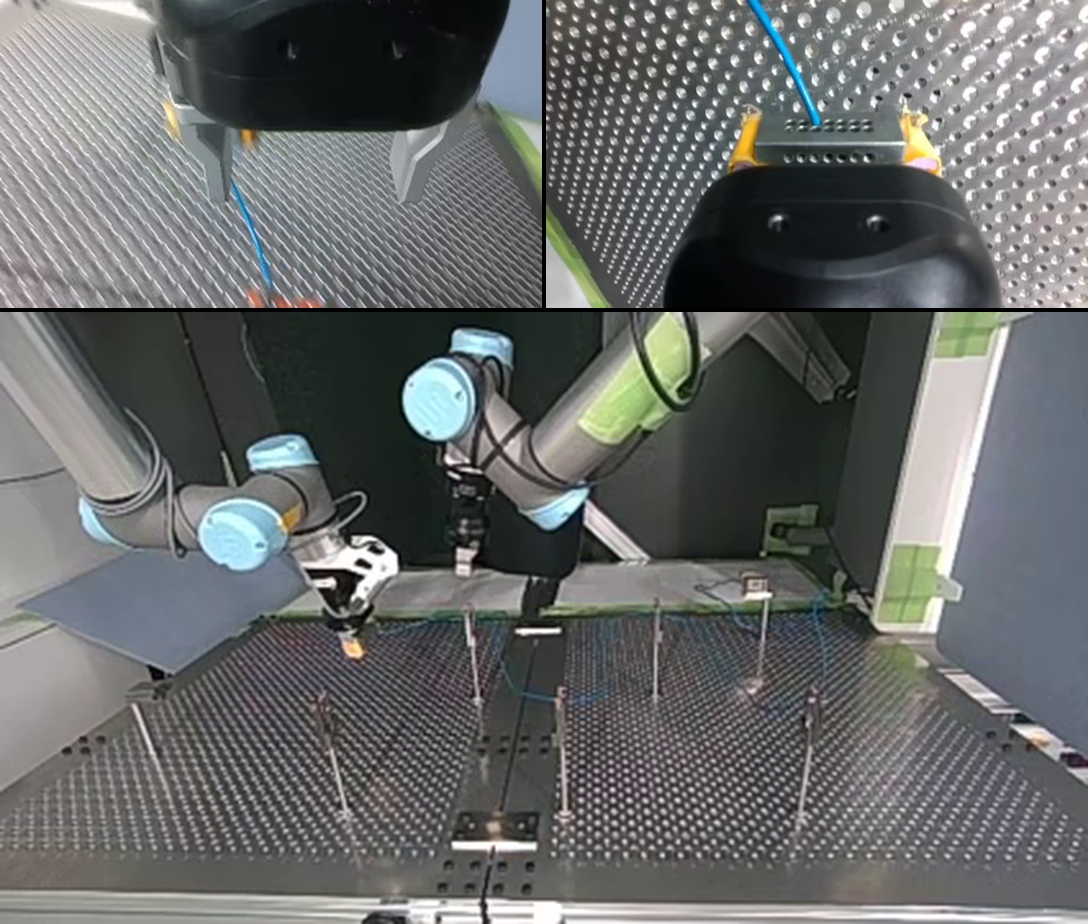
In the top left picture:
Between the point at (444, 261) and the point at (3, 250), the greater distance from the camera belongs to the point at (444, 261).
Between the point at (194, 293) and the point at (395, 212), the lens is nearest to the point at (194, 293).
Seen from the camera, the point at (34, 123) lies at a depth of 0.535 m.
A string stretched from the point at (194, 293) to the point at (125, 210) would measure 0.116 m.
